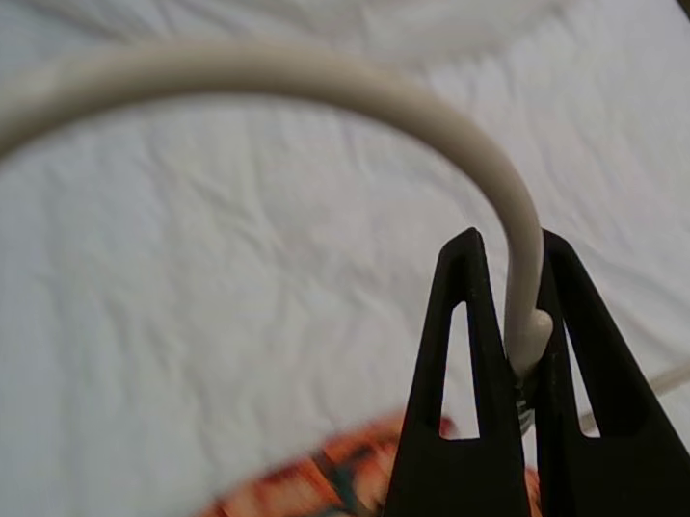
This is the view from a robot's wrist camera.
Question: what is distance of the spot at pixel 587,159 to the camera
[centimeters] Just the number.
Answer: 80.0

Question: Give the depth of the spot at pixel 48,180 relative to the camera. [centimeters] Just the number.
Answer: 85.0

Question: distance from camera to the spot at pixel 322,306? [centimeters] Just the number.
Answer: 72.7

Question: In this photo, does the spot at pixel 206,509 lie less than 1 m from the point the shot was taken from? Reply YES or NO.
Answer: YES

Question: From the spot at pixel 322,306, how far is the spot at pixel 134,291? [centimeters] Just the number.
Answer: 21.4

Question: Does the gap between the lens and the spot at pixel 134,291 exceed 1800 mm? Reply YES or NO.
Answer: NO

